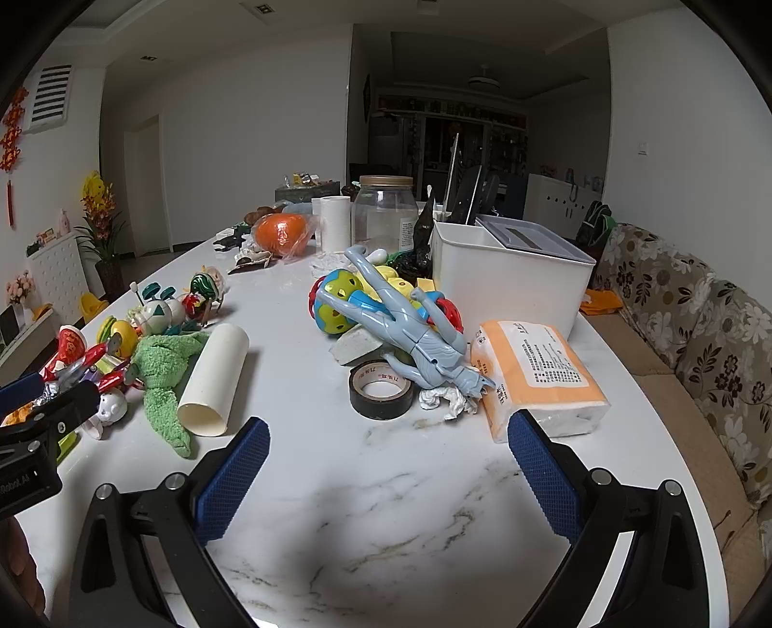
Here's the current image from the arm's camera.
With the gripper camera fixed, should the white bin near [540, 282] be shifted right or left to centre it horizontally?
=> left
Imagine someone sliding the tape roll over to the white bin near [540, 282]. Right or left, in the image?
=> right
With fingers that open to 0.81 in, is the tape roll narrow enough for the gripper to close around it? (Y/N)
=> N
